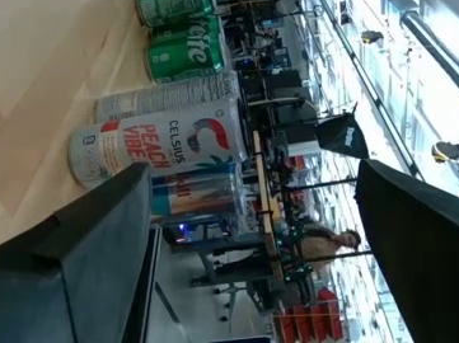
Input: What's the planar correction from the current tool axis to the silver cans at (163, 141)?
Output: left by 4.6 cm and down by 8.8 cm
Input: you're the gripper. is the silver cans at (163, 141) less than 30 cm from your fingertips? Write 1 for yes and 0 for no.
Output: 1
